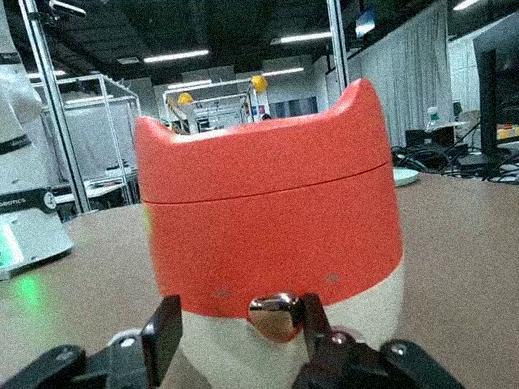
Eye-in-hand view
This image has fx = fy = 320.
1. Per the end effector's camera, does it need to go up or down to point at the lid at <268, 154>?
up
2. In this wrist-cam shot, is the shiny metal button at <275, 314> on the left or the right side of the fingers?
right
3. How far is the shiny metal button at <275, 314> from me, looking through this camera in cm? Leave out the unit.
15
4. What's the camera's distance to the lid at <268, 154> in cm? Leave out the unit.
14
